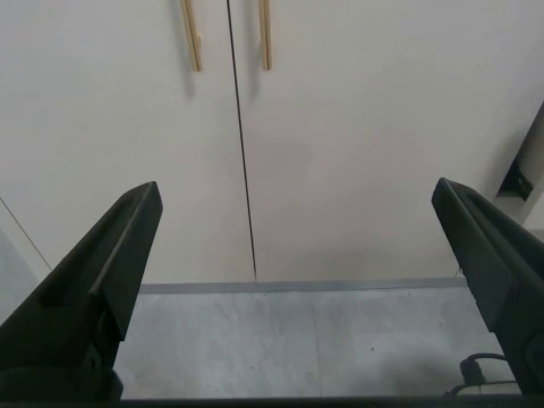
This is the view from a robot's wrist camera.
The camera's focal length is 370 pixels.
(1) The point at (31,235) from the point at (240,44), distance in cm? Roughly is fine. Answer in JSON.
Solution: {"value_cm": 49}
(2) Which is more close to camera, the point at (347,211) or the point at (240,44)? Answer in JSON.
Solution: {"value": "point at (240,44)"}
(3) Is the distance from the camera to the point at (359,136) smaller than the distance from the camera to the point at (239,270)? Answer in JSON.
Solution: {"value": true}
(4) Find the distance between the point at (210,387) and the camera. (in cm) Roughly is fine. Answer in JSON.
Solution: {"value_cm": 69}
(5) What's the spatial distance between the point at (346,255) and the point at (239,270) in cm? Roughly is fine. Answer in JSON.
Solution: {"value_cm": 20}
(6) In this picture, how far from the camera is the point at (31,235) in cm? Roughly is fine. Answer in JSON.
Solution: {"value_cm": 62}
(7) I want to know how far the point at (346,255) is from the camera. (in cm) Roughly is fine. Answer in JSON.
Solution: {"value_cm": 67}
